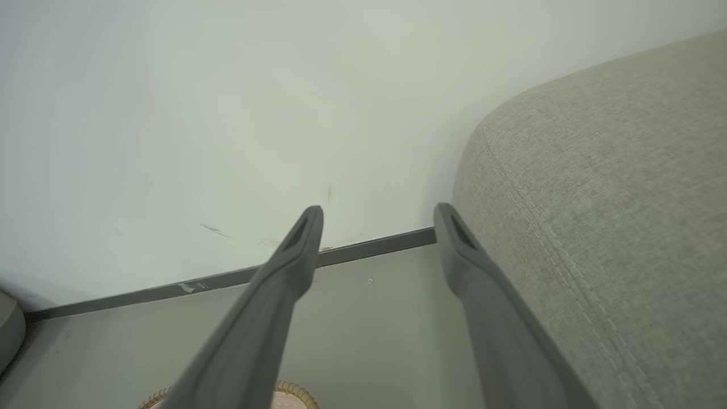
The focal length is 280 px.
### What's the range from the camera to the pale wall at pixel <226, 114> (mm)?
around 405 mm

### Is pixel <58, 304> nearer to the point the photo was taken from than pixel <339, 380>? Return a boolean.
false

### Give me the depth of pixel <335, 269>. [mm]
around 628 mm

